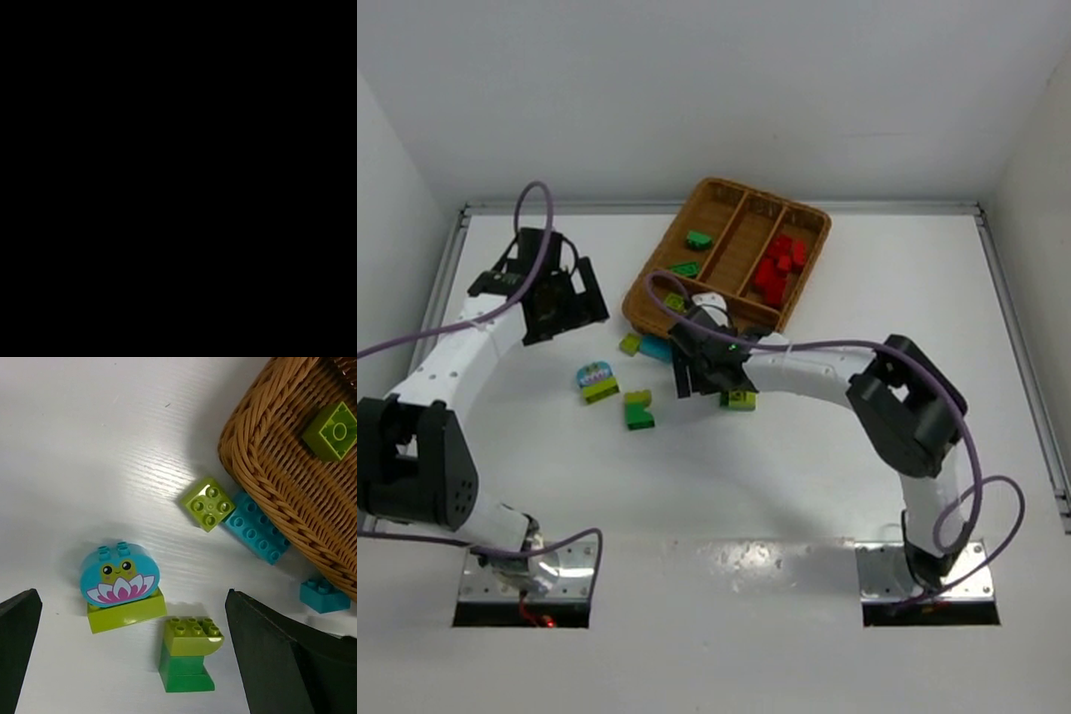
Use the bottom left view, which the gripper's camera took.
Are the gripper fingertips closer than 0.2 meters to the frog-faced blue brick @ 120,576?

yep

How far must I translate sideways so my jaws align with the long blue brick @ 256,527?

right: 0.101 meters

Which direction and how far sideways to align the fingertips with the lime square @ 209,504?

right: 0.059 meters

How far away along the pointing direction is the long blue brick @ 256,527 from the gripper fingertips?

0.115 meters

